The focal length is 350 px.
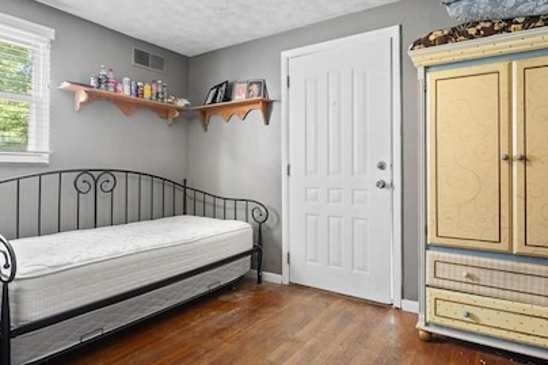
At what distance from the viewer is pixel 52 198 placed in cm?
289

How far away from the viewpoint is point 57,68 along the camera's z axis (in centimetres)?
288

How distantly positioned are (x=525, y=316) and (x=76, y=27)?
12.6ft

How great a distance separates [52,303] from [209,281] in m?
1.22

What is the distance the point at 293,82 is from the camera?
3.27 m

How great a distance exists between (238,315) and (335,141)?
164cm

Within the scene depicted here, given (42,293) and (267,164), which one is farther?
(267,164)

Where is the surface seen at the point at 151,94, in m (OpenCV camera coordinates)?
(-1.22, -0.88, 3.47)

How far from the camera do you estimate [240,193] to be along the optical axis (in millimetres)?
3704

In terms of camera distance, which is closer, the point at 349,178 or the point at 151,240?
the point at 151,240

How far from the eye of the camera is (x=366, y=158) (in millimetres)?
2894

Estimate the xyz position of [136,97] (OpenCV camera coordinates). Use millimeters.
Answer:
(-1299, -811, 3293)

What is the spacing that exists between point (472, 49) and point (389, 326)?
1.87 meters

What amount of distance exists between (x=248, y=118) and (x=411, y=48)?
5.97ft

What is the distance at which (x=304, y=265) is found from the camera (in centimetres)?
327

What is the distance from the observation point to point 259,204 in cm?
357

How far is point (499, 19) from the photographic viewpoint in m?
1.95

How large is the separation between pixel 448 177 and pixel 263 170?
1840mm

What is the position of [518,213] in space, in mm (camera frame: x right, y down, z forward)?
(1343, 169, 1901)

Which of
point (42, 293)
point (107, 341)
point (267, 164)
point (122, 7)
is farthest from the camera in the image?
point (267, 164)

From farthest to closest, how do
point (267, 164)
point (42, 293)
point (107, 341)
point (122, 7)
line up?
point (267, 164), point (122, 7), point (107, 341), point (42, 293)

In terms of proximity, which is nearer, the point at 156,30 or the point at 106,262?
the point at 106,262

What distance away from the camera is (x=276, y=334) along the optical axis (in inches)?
92.4
